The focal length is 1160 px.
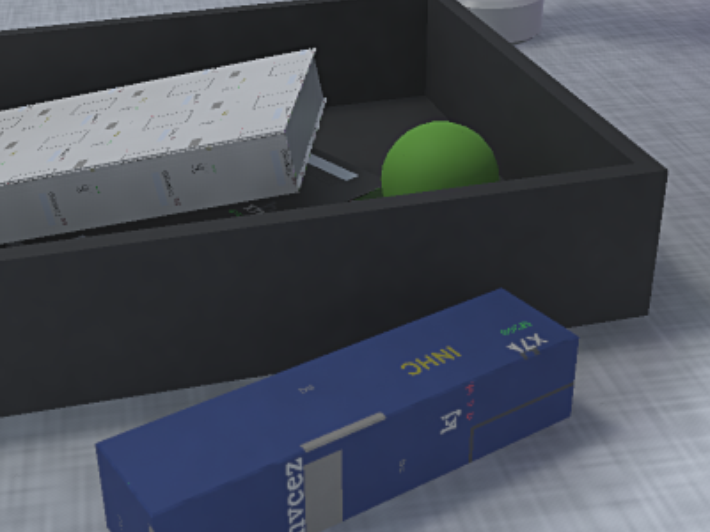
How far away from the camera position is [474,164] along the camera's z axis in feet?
1.91

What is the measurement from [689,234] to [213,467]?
1.085ft

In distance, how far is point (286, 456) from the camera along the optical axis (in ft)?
1.31

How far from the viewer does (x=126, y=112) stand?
2.026ft

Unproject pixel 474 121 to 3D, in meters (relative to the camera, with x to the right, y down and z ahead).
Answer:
(0.072, -0.088, 0.707)

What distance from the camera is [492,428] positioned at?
457mm

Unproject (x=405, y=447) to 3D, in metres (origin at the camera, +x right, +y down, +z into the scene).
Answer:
(0.019, 0.067, 0.432)

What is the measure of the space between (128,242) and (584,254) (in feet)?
0.67

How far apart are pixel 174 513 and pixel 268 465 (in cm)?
3.7

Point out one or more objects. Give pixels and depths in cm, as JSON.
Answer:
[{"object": "book", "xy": [109, 158], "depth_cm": 54.5}, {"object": "box", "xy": [331, 438], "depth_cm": 40.7}]

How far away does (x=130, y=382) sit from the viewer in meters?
0.49

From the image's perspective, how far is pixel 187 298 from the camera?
48.1 centimetres

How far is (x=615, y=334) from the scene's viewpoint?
540 mm

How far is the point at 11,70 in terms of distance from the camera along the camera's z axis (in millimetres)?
703
